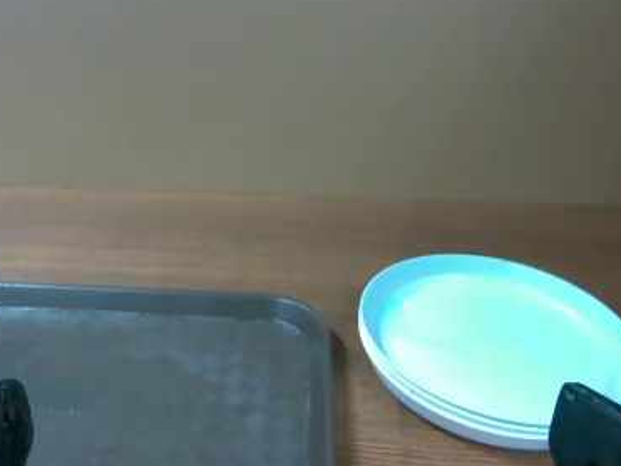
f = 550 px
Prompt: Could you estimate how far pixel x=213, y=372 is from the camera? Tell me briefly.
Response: It's about 0.366 m away.

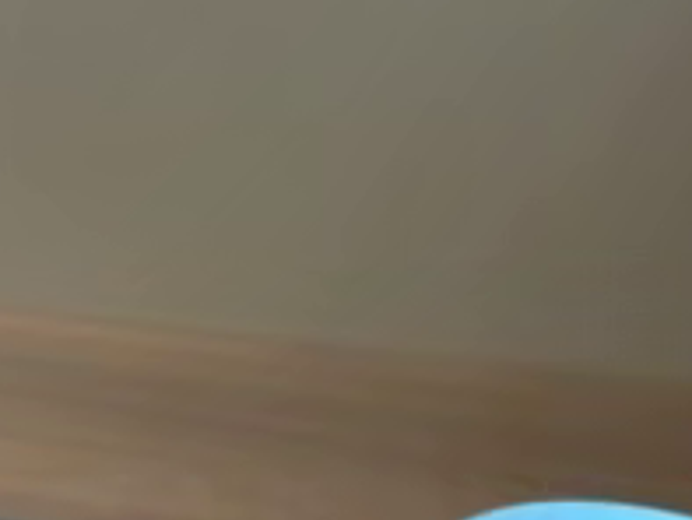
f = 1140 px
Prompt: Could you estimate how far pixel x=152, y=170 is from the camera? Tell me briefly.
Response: It's about 0.610 m away.

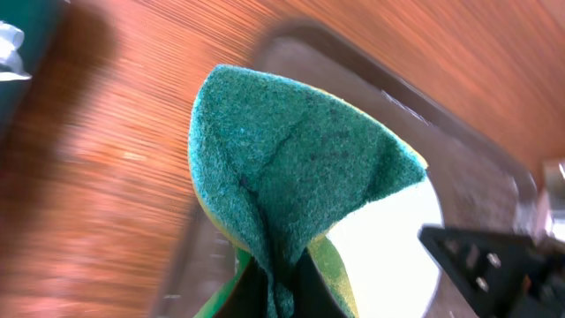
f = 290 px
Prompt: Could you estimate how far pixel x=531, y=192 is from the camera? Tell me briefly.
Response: It's about 0.358 m away.

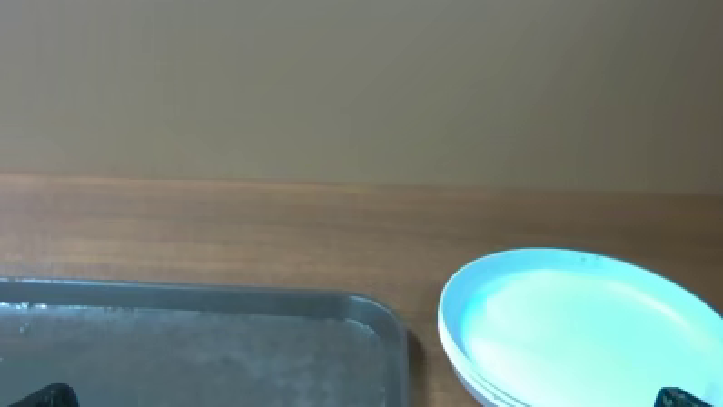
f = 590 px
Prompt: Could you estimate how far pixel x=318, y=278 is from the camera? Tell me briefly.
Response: It's about 0.469 m away.

